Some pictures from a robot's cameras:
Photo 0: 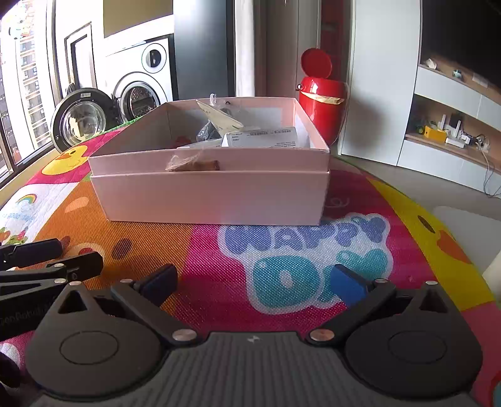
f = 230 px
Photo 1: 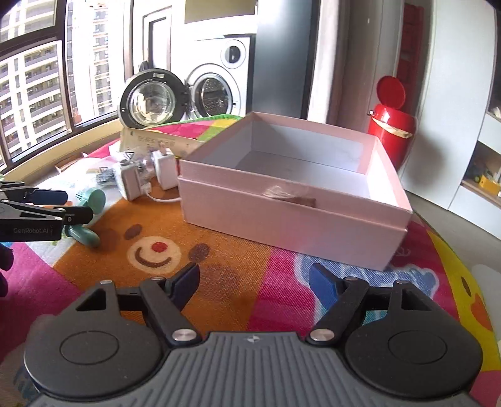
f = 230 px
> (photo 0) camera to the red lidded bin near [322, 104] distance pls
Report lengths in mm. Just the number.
993
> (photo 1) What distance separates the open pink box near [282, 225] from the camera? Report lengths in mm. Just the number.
194
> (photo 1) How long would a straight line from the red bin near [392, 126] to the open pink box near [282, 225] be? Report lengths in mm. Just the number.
1030
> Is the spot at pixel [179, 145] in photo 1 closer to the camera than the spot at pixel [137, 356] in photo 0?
No.
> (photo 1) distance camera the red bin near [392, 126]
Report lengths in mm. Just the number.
903
